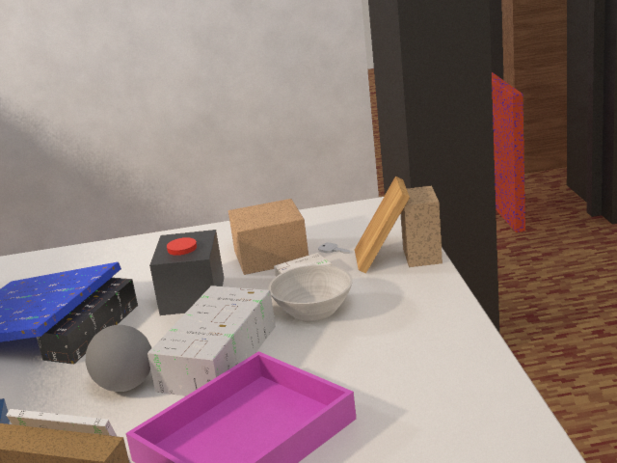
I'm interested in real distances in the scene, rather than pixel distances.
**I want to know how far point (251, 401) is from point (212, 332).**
87 mm.

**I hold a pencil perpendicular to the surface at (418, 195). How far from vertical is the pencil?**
0°.

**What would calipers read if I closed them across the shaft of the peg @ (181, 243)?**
34 mm.

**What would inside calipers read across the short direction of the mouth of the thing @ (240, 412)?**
115 mm.

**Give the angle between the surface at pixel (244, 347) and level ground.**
90°.

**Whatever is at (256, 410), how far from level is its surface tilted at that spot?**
0°.

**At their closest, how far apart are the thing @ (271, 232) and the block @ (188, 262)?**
24 mm.

